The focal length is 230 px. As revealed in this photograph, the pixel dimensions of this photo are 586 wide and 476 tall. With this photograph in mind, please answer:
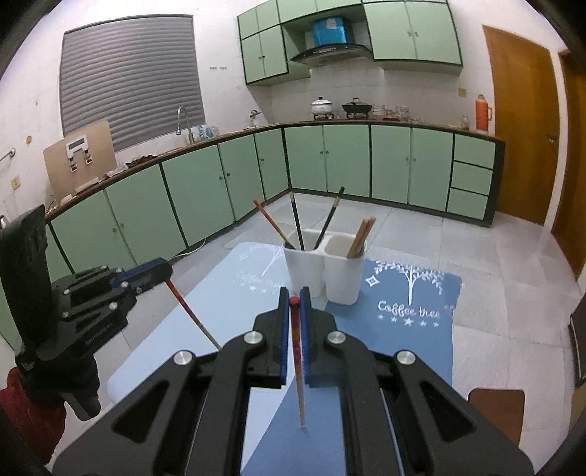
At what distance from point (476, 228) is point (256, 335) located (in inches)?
81.91

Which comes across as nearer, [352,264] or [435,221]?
[352,264]

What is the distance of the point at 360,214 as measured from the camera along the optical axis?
1.862 m

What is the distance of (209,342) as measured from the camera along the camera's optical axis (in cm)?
38.1

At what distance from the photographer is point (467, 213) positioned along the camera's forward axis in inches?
58.43

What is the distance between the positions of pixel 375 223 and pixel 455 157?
0.887 metres

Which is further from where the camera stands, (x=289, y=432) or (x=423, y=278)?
(x=423, y=278)

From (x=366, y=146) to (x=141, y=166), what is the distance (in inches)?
69.62

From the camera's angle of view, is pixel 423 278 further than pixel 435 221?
No

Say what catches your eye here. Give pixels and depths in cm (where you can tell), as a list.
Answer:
- brown stool (494, 406)
- darker blue mat (410, 315): 37.7 cm
- white holder (324, 271): 41.0 cm

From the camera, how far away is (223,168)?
1.681 metres

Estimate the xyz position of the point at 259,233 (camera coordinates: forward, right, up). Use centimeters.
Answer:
(178.4, -27.4, 5.1)

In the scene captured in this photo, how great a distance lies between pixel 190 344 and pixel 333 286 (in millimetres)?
306

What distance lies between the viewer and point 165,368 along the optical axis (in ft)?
0.191

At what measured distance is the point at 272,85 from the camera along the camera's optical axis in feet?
8.011

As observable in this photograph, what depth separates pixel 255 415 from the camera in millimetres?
255

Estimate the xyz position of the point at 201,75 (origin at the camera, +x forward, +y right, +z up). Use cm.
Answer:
(171.8, -94.5, 169.9)

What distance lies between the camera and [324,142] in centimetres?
199.9
